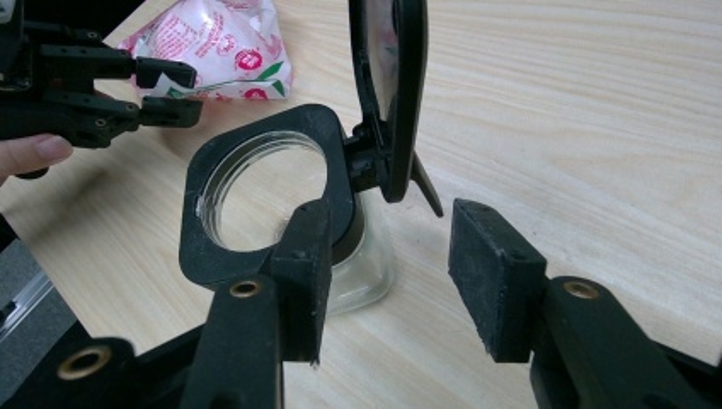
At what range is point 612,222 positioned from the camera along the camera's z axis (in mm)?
184

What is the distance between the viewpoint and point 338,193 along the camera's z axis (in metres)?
0.138

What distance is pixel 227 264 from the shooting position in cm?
13.6

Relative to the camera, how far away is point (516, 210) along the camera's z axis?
0.659 ft

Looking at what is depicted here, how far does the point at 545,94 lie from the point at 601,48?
4.9cm

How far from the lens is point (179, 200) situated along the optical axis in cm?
27.7

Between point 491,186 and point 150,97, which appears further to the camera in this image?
point 150,97

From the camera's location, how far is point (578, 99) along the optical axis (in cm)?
22.1

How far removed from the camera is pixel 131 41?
34.6 cm

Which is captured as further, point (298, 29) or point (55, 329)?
point (55, 329)

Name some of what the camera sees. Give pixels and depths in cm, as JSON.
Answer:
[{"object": "bag", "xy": [230, 43], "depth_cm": 28.1}, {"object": "jar", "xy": [259, 149], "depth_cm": 17.1}]

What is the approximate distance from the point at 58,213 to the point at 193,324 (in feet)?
0.610

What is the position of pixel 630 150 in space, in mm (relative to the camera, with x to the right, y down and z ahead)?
(146, -29, 198)

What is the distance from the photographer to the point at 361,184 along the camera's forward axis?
146 mm

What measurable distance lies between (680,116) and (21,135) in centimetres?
37.2

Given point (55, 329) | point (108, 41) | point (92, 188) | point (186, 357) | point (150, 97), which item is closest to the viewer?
point (186, 357)

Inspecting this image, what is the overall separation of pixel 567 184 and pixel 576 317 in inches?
6.33

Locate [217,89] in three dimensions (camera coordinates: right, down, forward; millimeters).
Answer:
(-113, -90, 291)
